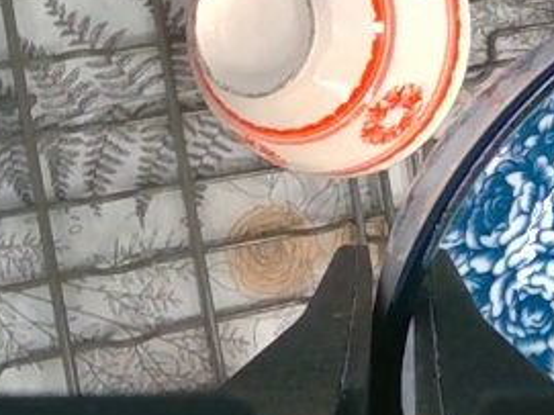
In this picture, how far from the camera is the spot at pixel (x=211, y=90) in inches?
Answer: 12.8
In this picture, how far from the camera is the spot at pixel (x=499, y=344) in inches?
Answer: 3.8
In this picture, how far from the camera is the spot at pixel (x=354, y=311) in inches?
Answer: 4.3
